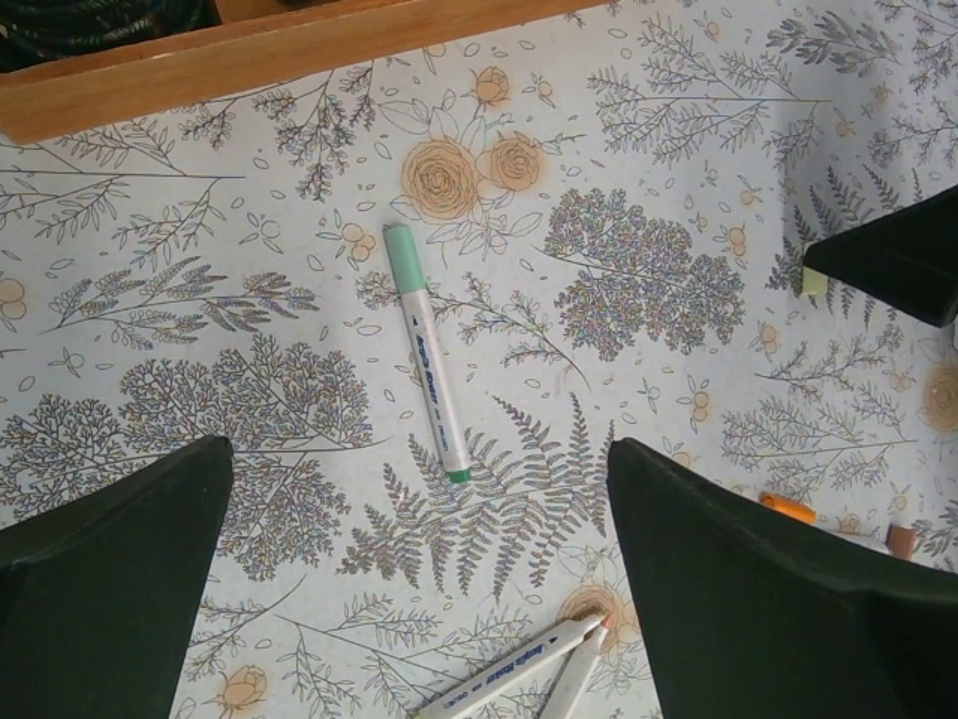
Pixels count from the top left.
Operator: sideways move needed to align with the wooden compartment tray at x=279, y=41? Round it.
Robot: In the left-right direction, the wooden compartment tray at x=279, y=41 is displaced from the claw by 0.06 meters to the left.
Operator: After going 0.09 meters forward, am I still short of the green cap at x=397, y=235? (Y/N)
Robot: Y
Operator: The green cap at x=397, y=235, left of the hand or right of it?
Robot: In the photo, the green cap at x=397, y=235 is found to the left of the gripper.
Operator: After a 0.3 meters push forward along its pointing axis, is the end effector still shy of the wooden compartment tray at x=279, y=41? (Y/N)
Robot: N
